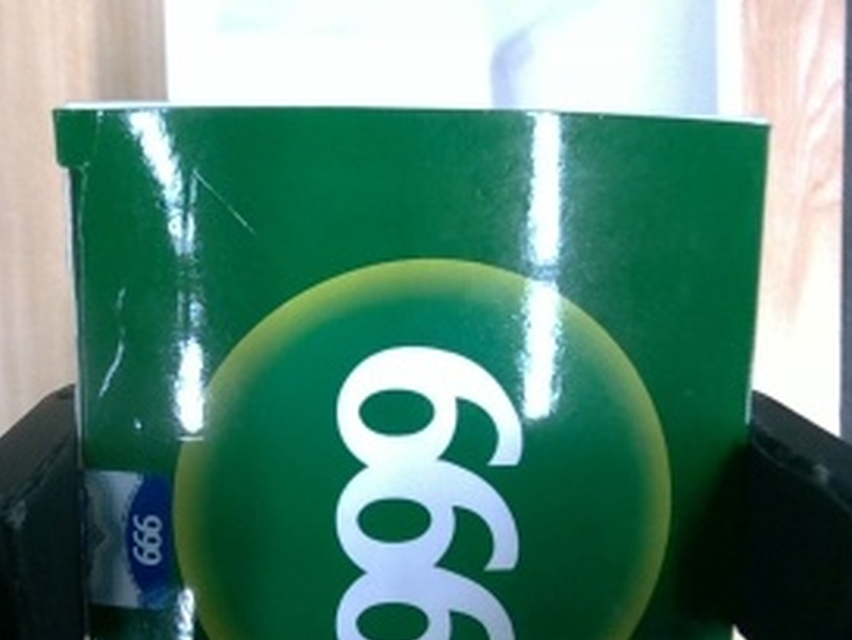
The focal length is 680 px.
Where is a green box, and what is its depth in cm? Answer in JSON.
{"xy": [419, 304], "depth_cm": 7.4}
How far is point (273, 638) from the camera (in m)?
0.078
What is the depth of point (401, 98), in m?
0.323
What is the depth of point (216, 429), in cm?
7.5
